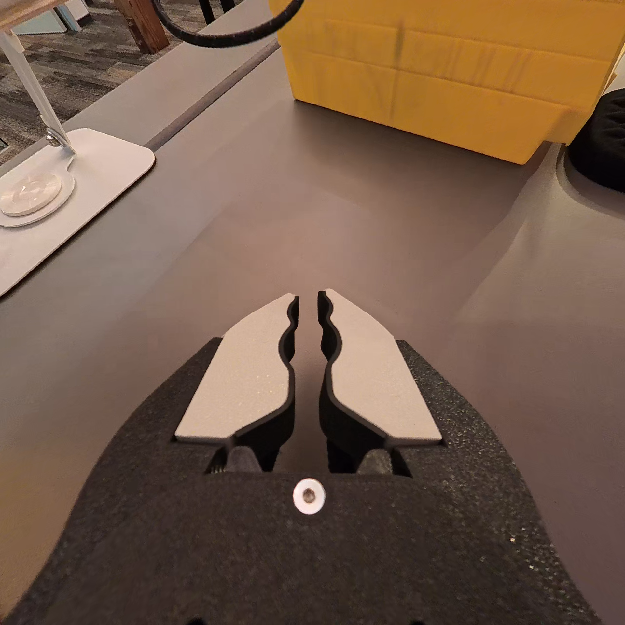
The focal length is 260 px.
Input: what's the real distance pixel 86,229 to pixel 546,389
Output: They're about 0.396m apart.
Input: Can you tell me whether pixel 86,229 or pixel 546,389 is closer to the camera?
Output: pixel 546,389
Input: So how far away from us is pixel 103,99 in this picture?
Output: Its depth is about 0.374m.
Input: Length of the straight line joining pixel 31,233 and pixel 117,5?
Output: Around 3.042m.
